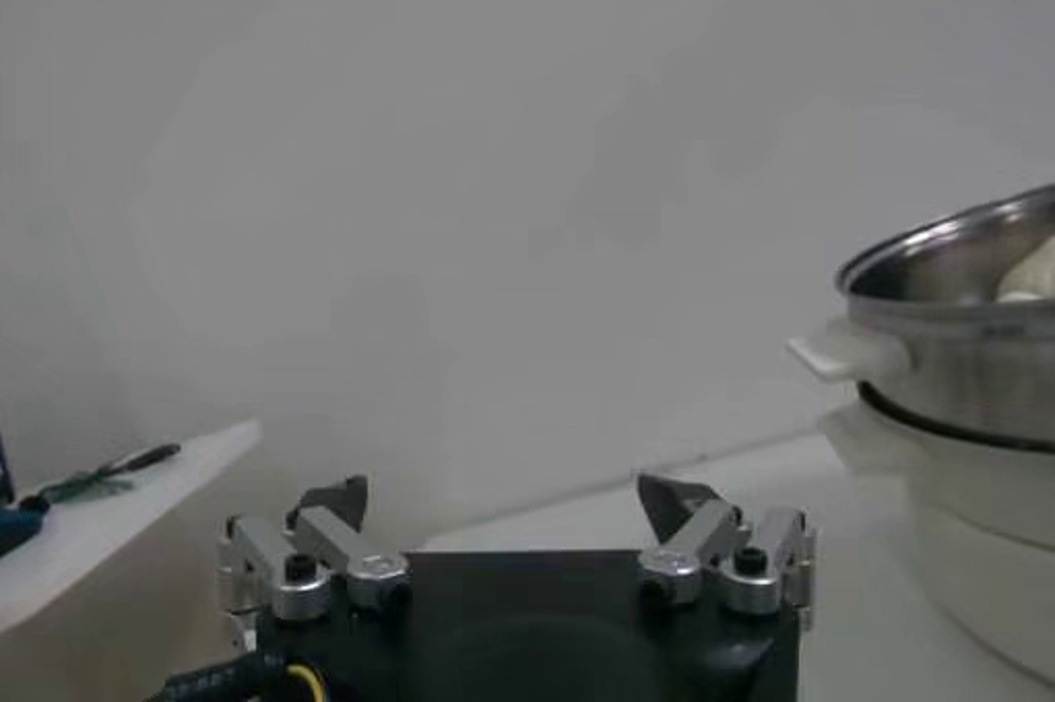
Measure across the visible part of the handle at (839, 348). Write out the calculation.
True size ≈ 6.5 cm
Edges: (792, 352), (903, 344)
Apparent size = √((903 − 792)² + (352 − 344)²) = 111 px
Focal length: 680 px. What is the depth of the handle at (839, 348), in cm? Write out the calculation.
Distance from the camera = focal length × true size ÷ apparent size = 680 × 6.5 ÷ 111 = 39.8 cm
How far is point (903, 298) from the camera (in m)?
0.457
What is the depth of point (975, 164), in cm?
66.2
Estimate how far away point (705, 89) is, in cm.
68.4
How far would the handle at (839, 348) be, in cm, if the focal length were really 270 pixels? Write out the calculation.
Distance from the camera = focal length × true size ÷ apparent size = 270 × 6.5 ÷ 111 = 15.8 cm
